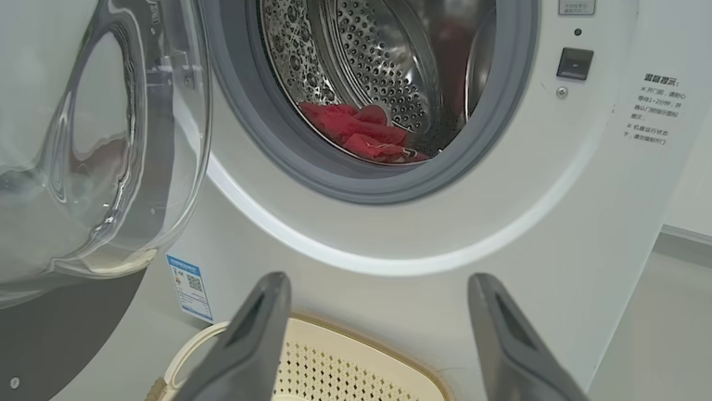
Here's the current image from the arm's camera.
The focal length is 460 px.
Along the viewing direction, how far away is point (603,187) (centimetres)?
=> 37.4
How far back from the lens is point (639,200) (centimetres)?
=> 36.5
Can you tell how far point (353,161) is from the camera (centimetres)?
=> 55.1
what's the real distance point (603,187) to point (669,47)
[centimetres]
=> 10.7
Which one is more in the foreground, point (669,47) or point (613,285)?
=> point (669,47)
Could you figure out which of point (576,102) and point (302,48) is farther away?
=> point (302,48)
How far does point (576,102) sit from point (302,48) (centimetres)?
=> 55.6
